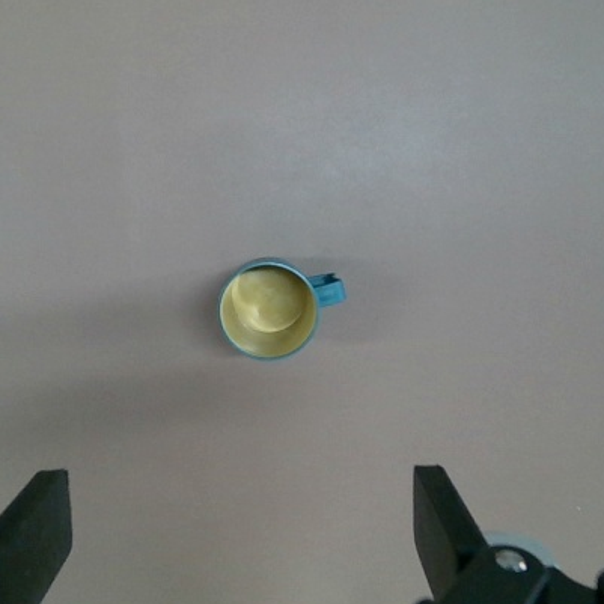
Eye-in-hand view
- In the picture, does the thin handle sit to the left or to the right of the jaws of the gripper?
- Right.
- Hey, the place where the thin handle at pixel (x=329, y=286) is: how would the cup at pixel (x=268, y=312) have to move to get there, in the camera's left/right, up/down and forward/back? No need to be exact.
- 56 mm to the right, then 25 mm up, then 20 mm back.
